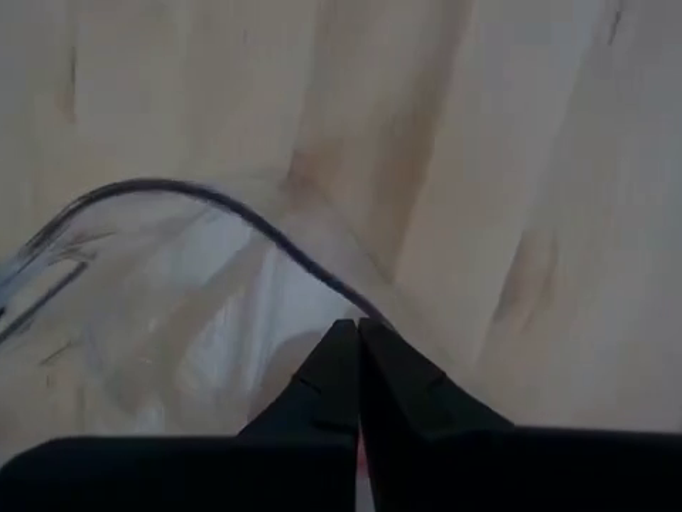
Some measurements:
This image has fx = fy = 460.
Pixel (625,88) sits 16.3 cm from the camera.
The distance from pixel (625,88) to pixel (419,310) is 10.5 cm.
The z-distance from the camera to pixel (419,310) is 19.2 cm.
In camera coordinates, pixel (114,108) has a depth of 17.7 cm.
